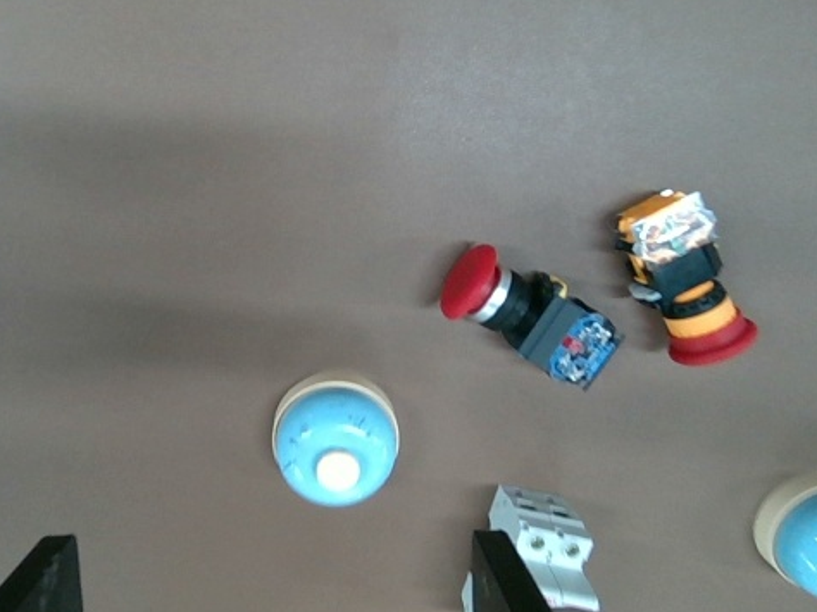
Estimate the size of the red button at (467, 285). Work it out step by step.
Real span ~ 3.8 cm
Opposite edges: (447, 317), (494, 246)
Span in the image = sqrt((494 - 447)**2 + (317 - 246)**2) = 85 px
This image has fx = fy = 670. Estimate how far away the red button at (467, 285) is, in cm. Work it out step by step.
Distance = focal length * real span / span in the image = 670 * 3.8 / 85 = 30.0 cm
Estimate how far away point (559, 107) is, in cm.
30.4
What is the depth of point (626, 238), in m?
0.304
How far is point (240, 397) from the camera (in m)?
0.343
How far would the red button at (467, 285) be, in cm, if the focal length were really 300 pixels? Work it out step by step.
Distance = focal length * real span / span in the image = 300 * 3.8 / 85 = 13.4 cm
